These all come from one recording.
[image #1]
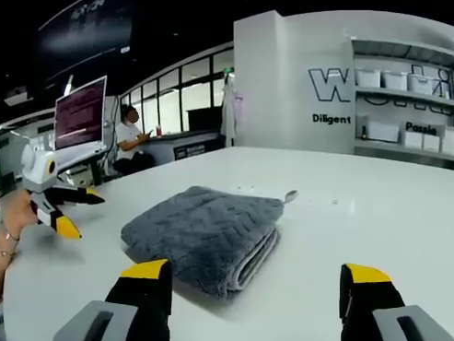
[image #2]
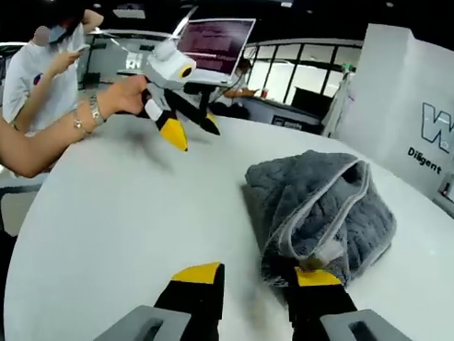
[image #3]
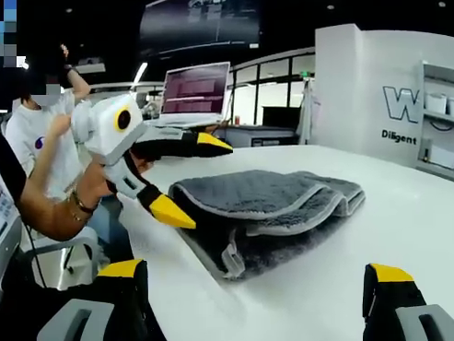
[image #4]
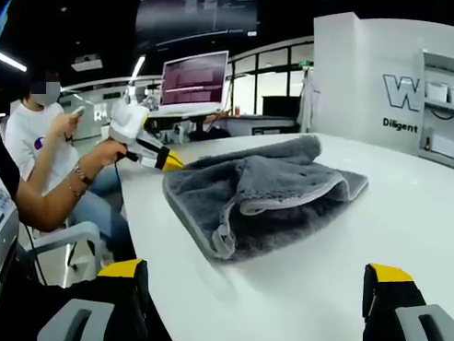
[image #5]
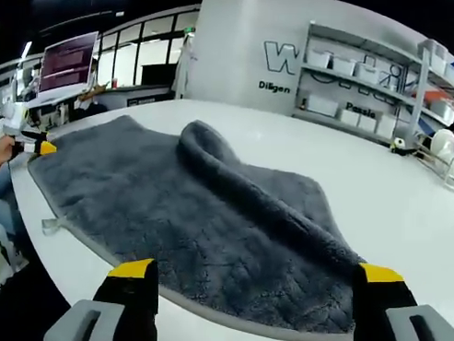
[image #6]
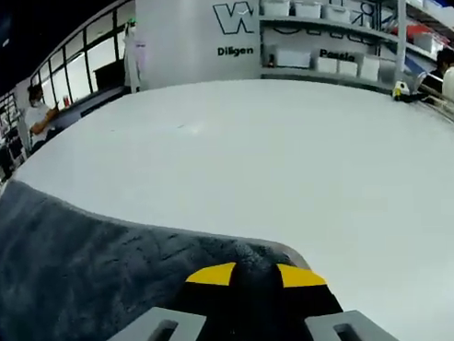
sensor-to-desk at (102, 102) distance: 193.5 centimetres
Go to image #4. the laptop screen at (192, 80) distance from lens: 75.7 centimetres
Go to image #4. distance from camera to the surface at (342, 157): 56.2 centimetres
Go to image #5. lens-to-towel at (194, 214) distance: 22.5 centimetres
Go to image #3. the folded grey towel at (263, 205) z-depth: 18.0 centimetres
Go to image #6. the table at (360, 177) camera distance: 18.7 centimetres
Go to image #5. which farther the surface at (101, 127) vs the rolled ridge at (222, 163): the surface at (101, 127)
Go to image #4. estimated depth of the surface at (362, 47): 182.0 centimetres
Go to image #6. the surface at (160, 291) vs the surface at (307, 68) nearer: the surface at (160, 291)
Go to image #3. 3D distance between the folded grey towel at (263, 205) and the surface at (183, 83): 78.8 centimetres
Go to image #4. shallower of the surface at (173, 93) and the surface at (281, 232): the surface at (281, 232)
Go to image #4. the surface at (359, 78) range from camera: 196.8 centimetres
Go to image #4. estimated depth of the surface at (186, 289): 13.3 centimetres
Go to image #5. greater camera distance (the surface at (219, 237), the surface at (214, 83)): the surface at (214, 83)
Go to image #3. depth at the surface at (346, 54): 202.3 centimetres
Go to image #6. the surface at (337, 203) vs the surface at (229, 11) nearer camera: the surface at (337, 203)
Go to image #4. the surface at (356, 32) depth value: 175.0 centimetres
